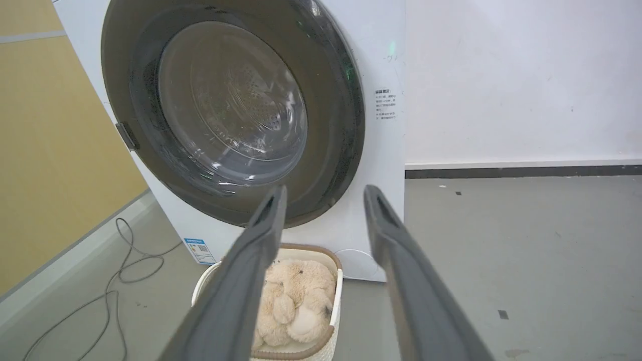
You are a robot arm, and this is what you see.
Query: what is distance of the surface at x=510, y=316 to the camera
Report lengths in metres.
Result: 0.514 metres.
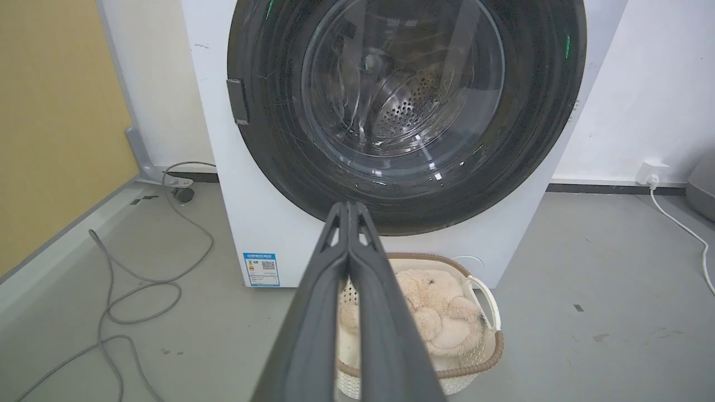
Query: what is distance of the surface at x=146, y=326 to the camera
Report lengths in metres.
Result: 0.576 metres.
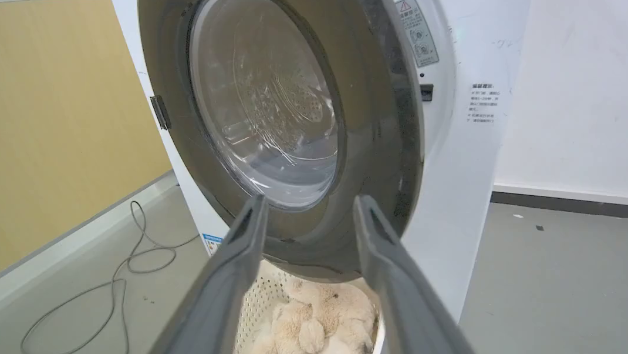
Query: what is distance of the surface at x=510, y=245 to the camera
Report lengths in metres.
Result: 0.755 metres.
